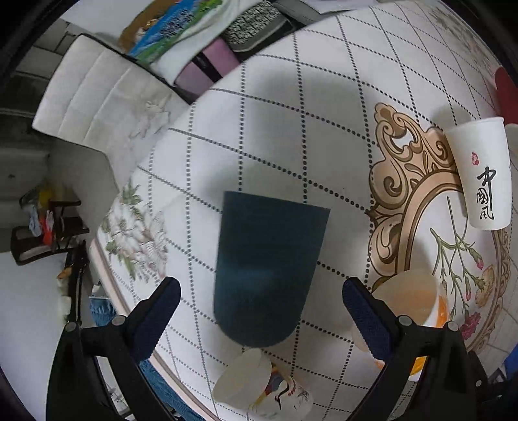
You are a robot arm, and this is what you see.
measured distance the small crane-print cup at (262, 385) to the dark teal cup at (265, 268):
0.12 meters
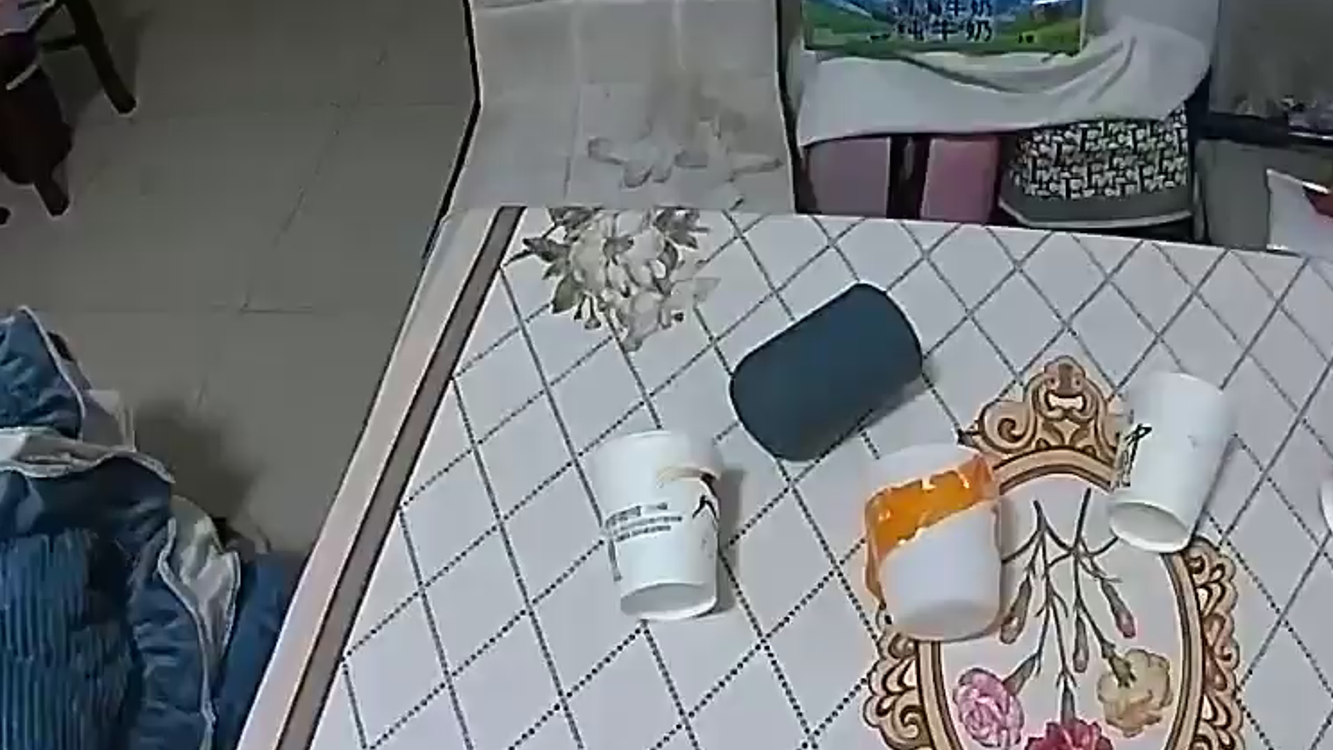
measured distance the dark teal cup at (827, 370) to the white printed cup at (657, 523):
0.14 meters
